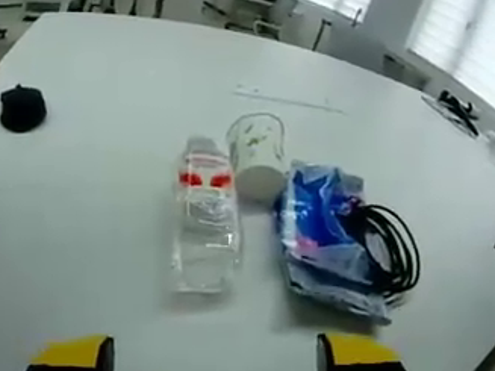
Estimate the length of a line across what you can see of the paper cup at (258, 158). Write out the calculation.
Physical size ≈ 9.9 cm
Edge pixels: (253, 114), (263, 200)
Size in pixels = √((263 − 253)² + (200 − 114)²) = 87 px
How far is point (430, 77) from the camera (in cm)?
229.6
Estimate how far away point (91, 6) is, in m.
2.462
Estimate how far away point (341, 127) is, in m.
0.600
